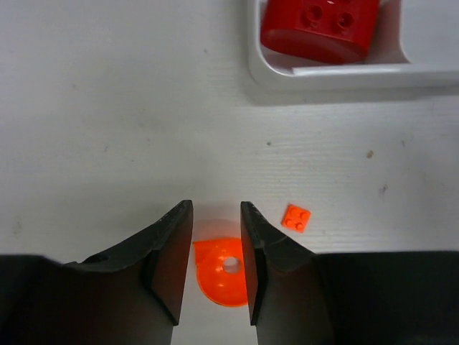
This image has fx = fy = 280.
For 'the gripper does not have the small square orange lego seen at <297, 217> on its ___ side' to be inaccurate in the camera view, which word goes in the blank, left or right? right
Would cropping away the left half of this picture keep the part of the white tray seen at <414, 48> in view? yes
